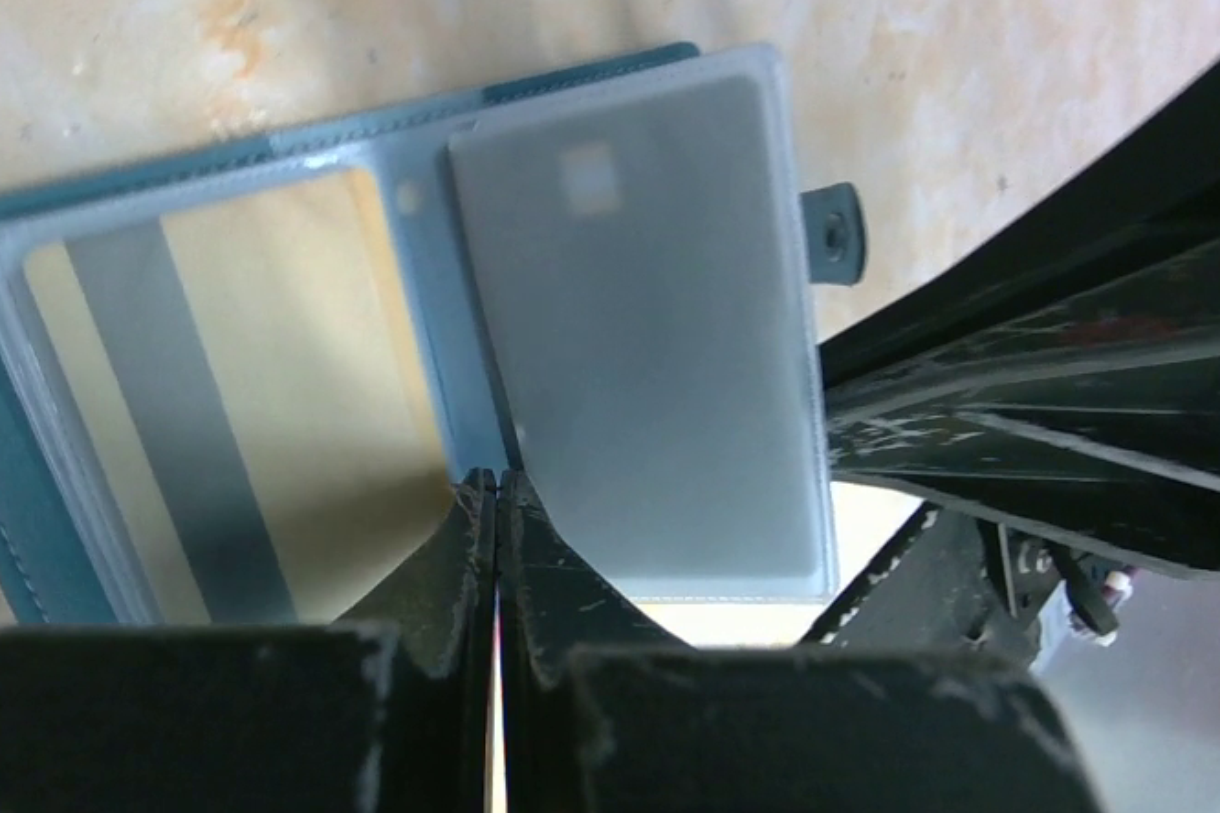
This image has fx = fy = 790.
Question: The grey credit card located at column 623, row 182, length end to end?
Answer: ~9.0 cm

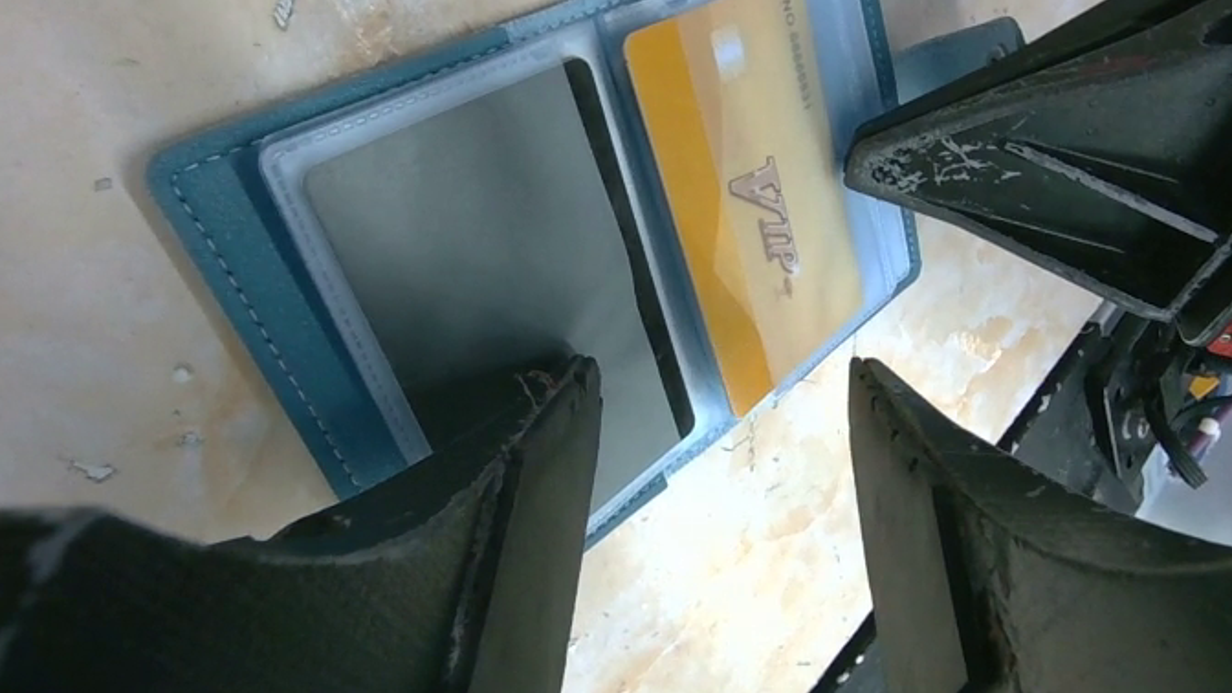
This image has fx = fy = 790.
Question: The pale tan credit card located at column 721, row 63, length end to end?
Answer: ~8.5 cm

